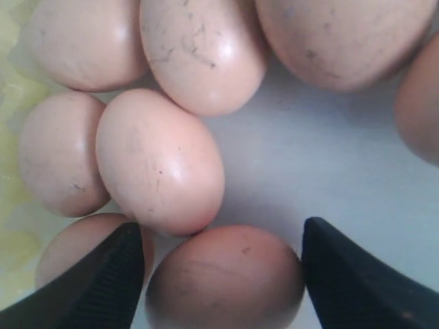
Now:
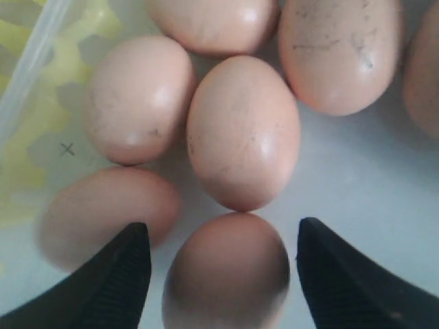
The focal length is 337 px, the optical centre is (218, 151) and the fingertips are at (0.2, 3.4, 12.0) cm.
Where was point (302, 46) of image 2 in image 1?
[152, 61]
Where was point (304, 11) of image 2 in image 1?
[143, 24]
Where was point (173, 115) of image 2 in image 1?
[87, 166]
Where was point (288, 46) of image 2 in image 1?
[149, 63]
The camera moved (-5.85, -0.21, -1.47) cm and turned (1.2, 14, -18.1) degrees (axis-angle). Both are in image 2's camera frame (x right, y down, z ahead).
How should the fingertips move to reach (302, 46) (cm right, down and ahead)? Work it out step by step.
Match in image 1: (152, 61)
Lens distortion: small
With the camera's turn undone = (152, 61) rotated by (-1.2, -14, 18.1) degrees = (96, 32)
Shift in x = 96 - 302 = -206 px
Pixels from centre = 96 - 218 = -122 px
Depth = (focal length * move right - pixels from centre * move ahead) / shift = (337 * (-5.85) - (-122) * (-1.47)) / (-206) = (-1971.45 - 179.34) / (-206) = -2150.79 / (-206) = 10.4 cm
Right of the camera = (x - centre x) * depth / focal length = (302 - 218) * 10.4 / 337 = 2.6 cm
Down from the camera = (y - centre y) * depth / focal length = (46 - 151) * 10.4 / 337 = -3.2 cm
Offset = (right, down, depth) - fingertips = (2.6, -3.2, 10.4) - (0.2, 3.4, 12.0) = (2.4, -6.6, -1.6) cm
Is that point where the fingertips would close? no
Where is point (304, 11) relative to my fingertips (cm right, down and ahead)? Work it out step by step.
Match in image 1: (143, 24)
Lens distortion: small
With the camera's turn undone = (143, 24) rotated by (-1.2, -14, 18.1) degrees = (99, -8)
Shift in x = 99 - 304 = -205 px
Pixels from centre = 99 - 218 = -119 px
Depth = (focal length * move right - pixels from centre * move ahead) / shift = (337 * (-5.85) - (-119) * (-1.47)) / (-205) = (-1971.45 - 174.93) / (-205) = -2146.38 / (-205) = 10.5 cm
Right of the camera = (x - centre x) * depth / focal length = (304 - 218) * 10.5 / 337 = 2.7 cm
Down from the camera = (y - centre y) * depth / focal length = (11 - 151) * 10.5 / 337 = -4.4 cm
Offset = (right, down, depth) - fingertips = (2.7, -4.4, 10.5) - (0.2, 3.4, 12.0) = (2.5, -7.8, -1.5) cm
Is that point where the fingertips would close? no
